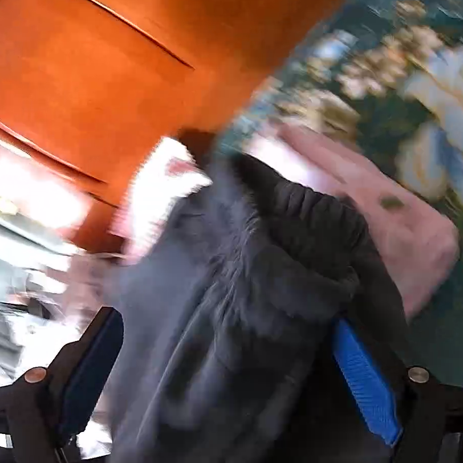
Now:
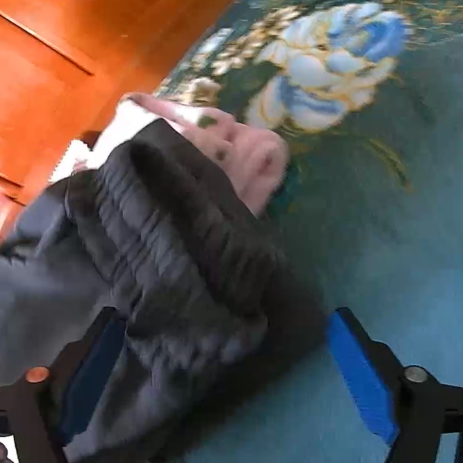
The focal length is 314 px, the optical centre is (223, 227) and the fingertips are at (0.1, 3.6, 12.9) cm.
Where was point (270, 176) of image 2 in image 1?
[442, 268]
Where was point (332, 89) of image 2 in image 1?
out of view
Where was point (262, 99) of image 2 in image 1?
[417, 153]
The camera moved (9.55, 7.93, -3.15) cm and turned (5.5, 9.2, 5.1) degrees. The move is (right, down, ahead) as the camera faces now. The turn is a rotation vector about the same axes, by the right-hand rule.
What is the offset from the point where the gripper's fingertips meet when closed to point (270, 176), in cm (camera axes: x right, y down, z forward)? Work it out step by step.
Same point in image 1: (442, 268)
Lens distortion: too large to triangulate
Estimated depth ≈ 22.2 cm
Right of the camera = (x - centre x) * depth / focal length = (270 - 223) * 22.2 / 314 = 3.3 cm
Down from the camera = (y - centre y) * depth / focal length = (176 - 227) * 22.2 / 314 = -3.6 cm
Offset = (right, down, depth) - fingertips = (3.3, -3.6, 22.2) - (0.1, 3.6, 12.9) = (3.2, -7.2, 9.3) cm
Would closing now pinch that exact spot? no
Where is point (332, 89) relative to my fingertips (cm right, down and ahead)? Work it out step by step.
Same point in image 1: out of view, so can't triangulate
Estimated depth ≈ 26.1 cm
Right of the camera ≈ 10.2 cm
Down from the camera ≈ -12.9 cm
Offset = (right, down, depth) - fingertips = (10.2, -12.9, 26.1) - (0.1, 3.6, 12.9) = (10.1, -16.5, 13.2) cm
Would closing now pinch that exact spot? no
